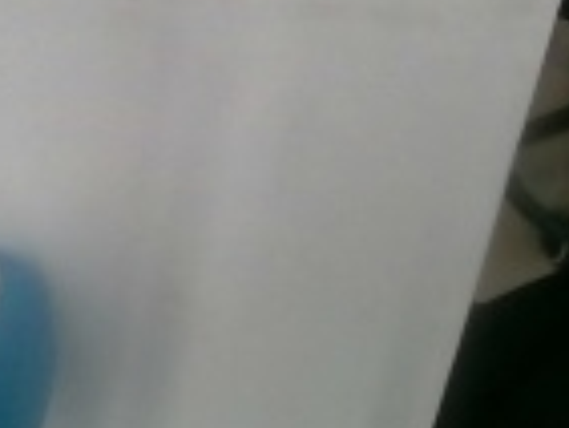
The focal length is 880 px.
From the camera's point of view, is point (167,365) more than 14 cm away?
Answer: yes
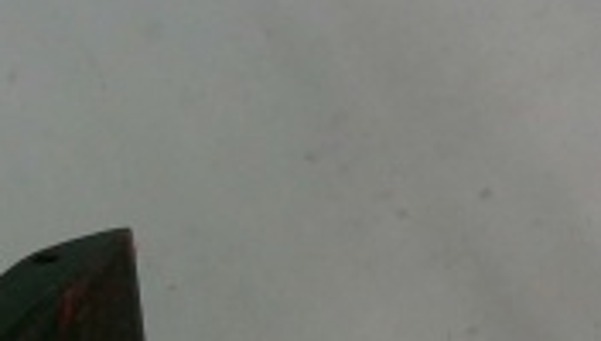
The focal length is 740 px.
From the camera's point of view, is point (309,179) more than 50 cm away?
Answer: no
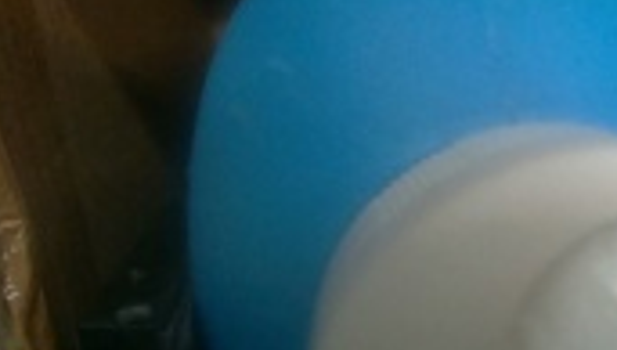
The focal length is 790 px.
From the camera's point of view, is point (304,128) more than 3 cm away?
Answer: yes
